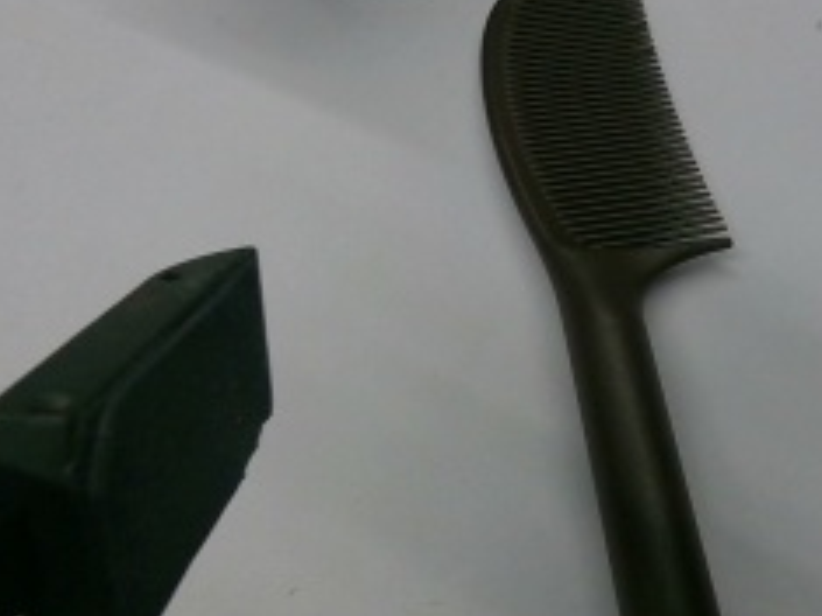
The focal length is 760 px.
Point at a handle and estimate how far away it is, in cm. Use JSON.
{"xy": [662, 582], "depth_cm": 14.6}
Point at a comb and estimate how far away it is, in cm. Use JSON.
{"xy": [606, 183], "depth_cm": 19.6}
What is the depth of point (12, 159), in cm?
21.8
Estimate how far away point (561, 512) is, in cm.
16.1
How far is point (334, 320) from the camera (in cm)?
18.6
